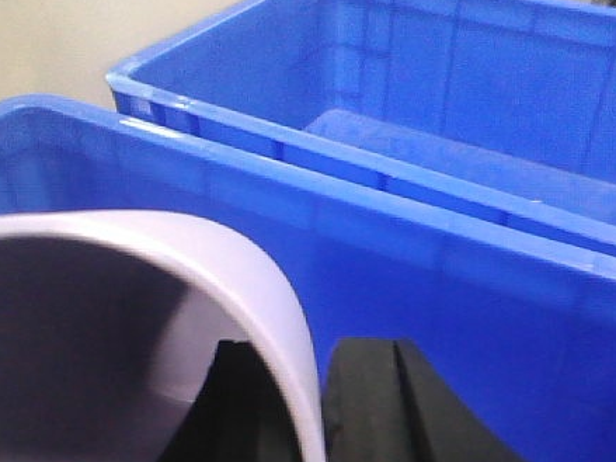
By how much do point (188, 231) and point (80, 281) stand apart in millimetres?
54

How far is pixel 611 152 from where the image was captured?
0.61 m

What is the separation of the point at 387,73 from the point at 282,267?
0.36 metres

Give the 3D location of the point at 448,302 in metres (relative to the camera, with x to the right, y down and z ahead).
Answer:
(0.070, 0.036, 0.347)

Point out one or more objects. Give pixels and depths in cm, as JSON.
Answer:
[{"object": "lilac wall", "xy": [213, 256], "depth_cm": 10.8}]

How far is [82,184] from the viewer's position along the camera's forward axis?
1.437ft

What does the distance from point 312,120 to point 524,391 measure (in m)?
0.42

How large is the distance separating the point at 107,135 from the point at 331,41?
0.34m

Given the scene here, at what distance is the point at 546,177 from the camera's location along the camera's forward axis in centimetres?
64.0

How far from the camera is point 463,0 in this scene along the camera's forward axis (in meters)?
0.61

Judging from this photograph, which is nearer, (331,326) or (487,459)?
(487,459)

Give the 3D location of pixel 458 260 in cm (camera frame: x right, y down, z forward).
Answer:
(7.1, 1.4, 33.1)

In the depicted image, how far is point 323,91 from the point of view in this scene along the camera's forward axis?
0.71 metres

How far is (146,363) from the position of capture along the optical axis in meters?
0.18

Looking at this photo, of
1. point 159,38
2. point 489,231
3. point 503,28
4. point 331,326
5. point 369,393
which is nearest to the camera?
point 369,393

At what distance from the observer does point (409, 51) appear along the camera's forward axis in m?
0.66

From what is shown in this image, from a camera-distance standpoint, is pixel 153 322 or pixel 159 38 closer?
pixel 153 322

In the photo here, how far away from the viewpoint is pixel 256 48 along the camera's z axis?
58.2 centimetres
